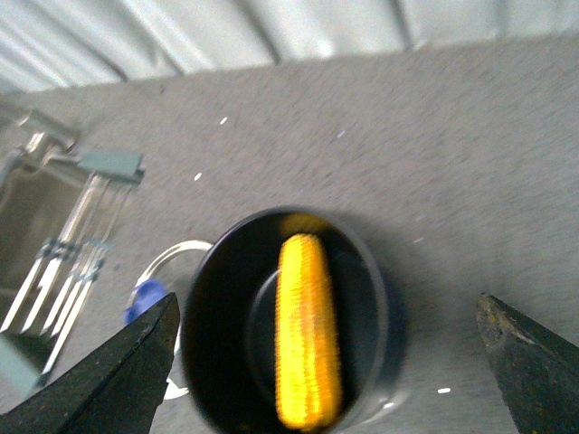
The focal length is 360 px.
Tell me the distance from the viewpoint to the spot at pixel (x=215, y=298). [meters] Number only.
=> 0.324
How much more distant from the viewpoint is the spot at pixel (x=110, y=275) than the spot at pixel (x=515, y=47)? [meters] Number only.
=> 0.188
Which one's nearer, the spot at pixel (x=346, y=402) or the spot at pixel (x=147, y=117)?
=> spot at pixel (x=346, y=402)
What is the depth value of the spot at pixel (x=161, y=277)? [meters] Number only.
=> 0.446
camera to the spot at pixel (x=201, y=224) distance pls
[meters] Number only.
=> 0.442
